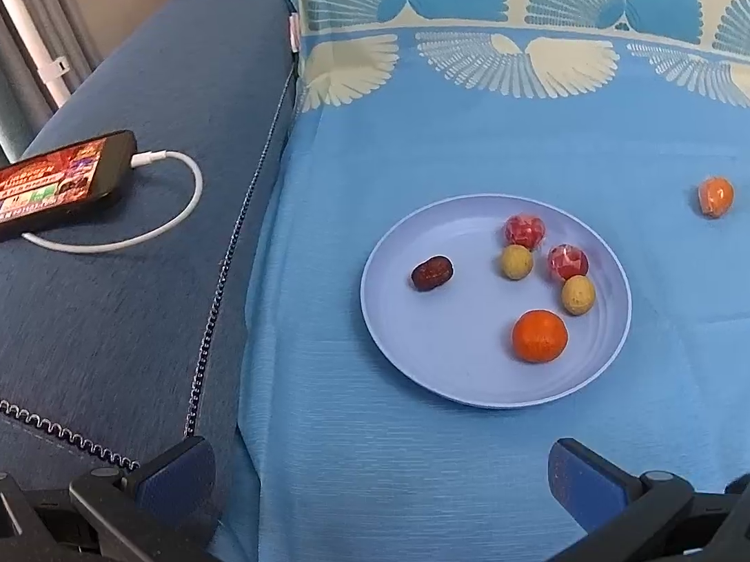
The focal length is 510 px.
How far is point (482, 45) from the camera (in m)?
0.612
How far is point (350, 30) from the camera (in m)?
0.609
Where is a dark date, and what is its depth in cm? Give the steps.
Pixel: (432, 273)
Opposite edges: (413, 285), (451, 263)
Size in the image = √((451 − 413)² + (285 − 263)²) = 44 px
Actual size ≈ 3.4 cm
Distance from the camera = focal length × actual size / size in the image = 510 × 3.4 / 44 = 39.4 cm
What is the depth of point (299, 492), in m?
0.305
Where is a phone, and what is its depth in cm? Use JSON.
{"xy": [53, 189], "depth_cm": 26.3}
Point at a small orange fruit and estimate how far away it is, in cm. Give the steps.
Pixel: (539, 338)
Opposite edges: (539, 310), (539, 362)
Size in the image = 362 − 310 = 52 px
Actual size ≈ 3.6 cm
Distance from the camera = focal length × actual size / size in the image = 510 × 3.6 / 52 = 35.3 cm
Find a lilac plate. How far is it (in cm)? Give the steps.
Pixel: (447, 338)
Opposite edges: (360, 301), (631, 301)
Size in the image = 631 − 360 = 271 px
Actual size ≈ 19.8 cm
Distance from the camera = focal length × actual size / size in the image = 510 × 19.8 / 271 = 37.3 cm
